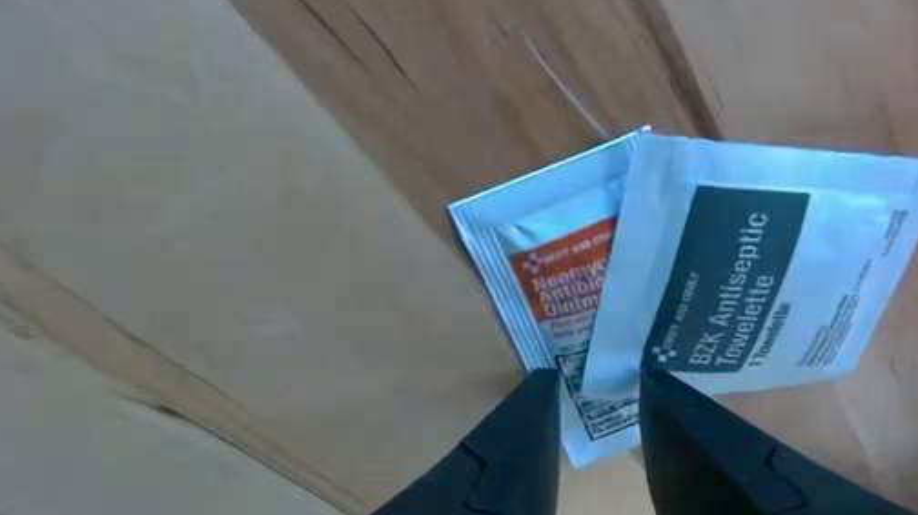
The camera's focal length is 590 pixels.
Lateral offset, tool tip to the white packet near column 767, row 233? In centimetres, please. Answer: right: 3.1 cm
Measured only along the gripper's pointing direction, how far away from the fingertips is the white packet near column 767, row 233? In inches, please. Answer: ~0.4 in
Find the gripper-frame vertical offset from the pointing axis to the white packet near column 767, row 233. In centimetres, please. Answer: up: 2.7 cm
